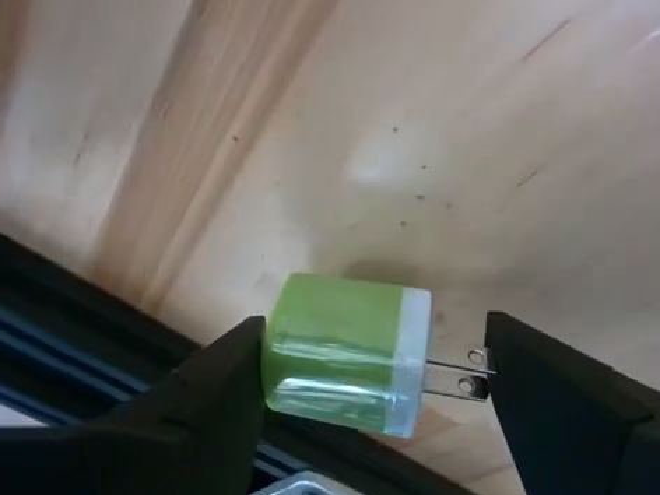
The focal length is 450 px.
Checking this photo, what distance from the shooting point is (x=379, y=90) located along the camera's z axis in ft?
0.285

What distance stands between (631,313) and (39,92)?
14.8 cm

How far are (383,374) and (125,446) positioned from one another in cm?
5.4

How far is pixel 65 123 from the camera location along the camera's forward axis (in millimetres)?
108

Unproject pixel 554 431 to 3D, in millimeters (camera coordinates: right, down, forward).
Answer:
(37, 30, 73)

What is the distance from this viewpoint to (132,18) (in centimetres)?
8.8

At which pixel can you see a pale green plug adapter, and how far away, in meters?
(343, 353), 0.089 meters

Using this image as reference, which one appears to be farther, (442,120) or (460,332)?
(460,332)

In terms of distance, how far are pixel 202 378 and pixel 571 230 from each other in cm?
8.0

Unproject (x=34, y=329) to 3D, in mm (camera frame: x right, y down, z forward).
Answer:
(-86, 24, 132)

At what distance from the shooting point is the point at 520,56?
0.255ft

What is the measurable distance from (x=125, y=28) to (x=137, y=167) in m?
0.033

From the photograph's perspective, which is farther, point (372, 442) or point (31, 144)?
point (372, 442)

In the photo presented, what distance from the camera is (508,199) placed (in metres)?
0.095

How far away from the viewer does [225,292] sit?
135 mm

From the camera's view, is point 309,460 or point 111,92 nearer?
point 111,92

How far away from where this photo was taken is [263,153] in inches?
3.99

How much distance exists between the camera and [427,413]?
15.3 cm

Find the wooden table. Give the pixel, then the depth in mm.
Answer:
(560, 151), 87 mm
